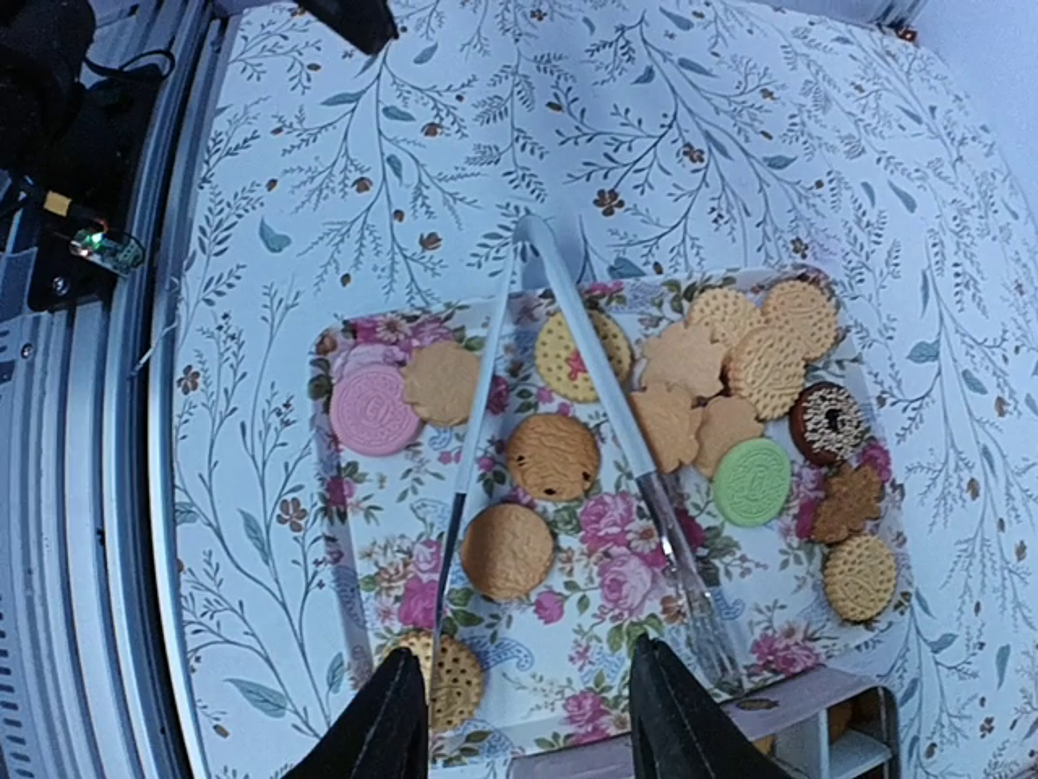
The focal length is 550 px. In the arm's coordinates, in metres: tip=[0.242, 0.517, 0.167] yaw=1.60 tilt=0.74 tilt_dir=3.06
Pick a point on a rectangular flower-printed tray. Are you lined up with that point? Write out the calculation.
Rectangular flower-printed tray: at (553, 649)
Where the gripper would land, going straight down: (495, 600)
Offset right in the picture ≈ 0.026 m
Offset up in the picture ≈ -0.025 m
Picture right, in the arm's axes = (cos(yaw), sin(yaw)) = (cos(1.60), sin(1.60)) = (-0.029, 1.000)
Picture up, in the arm's axes = (-sin(yaw), cos(yaw)) = (-1.000, -0.029)
Move = offset right × picture right + offset up × picture up = 0.026 × (-0.029, 1.000) + (-0.025) × (-1.000, -0.029) = (0.024, 0.027) m
Target = tip + move = (0.242, 0.517) + (0.024, 0.027) = (0.266, 0.544) m
Length of the move = √(0.024² + 0.027²) = 0.036 m
Lined up (within 0.02 m)? 0.036 ≥ 0.02, so no
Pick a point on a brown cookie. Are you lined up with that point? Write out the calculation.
Brown cookie: at (553, 453)
Where the gripper would land, going straight down: (495, 600)
Offset right in the picture ≈ 0.028 m
Offset up in the picture ≈ 0.067 m
Picture right, in the arm's axes = (cos(yaw), sin(yaw)) = (cos(1.60), sin(1.60)) = (-0.029, 1.000)
Picture up, in the arm's axes = (-sin(yaw), cos(yaw)) = (-1.000, -0.029)
Move = offset right × picture right + offset up × picture up = 0.028 × (-0.029, 1.000) + 0.067 × (-1.000, -0.029) = (-0.068, 0.026) m
Target = tip + move = (0.242, 0.517) + (-0.068, 0.026) = (0.174, 0.543) m
Length of the move = √((-0.068)² + 0.026²) = 0.073 m
Lined up (within 0.02 m)? 0.073 ≥ 0.02, so no
